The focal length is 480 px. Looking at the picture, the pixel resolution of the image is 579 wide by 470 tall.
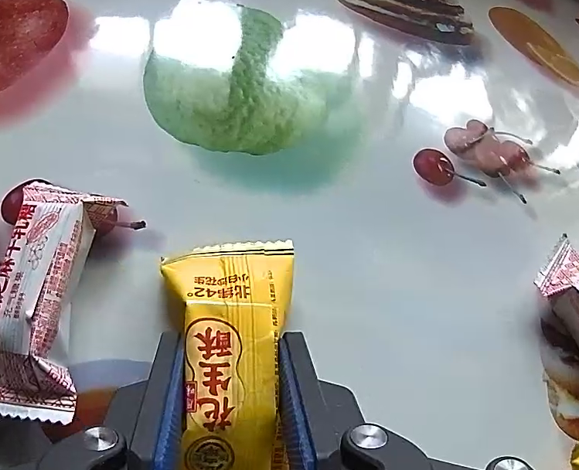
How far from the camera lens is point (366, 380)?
137 millimetres

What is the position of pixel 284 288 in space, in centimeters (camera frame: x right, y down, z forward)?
(-0.1, 1.4, 12.8)

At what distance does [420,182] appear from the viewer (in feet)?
0.590

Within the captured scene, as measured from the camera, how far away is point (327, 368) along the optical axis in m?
0.136

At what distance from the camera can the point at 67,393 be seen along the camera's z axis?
0.102m

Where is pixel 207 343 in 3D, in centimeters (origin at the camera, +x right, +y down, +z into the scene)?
(-1.9, 2.6, 11.2)

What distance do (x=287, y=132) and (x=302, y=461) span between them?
0.125 m

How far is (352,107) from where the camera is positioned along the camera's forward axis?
0.190 metres

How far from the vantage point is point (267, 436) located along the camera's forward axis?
10.6cm

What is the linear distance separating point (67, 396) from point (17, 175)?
0.081 meters

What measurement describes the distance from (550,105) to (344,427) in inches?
9.16

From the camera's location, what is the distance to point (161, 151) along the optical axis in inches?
6.23

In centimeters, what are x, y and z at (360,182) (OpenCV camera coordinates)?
(2.6, -1.9, 17.2)

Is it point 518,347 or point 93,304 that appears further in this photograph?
point 518,347

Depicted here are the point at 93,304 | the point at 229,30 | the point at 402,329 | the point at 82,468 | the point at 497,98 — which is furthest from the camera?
the point at 497,98

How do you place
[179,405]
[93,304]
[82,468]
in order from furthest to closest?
[93,304]
[179,405]
[82,468]

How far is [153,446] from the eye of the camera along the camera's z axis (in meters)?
0.074

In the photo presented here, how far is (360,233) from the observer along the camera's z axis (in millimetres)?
161

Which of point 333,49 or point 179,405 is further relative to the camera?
point 333,49

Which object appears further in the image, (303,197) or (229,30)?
(229,30)

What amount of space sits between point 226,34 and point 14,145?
103 mm

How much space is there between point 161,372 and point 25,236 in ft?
0.184

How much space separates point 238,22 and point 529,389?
0.194m
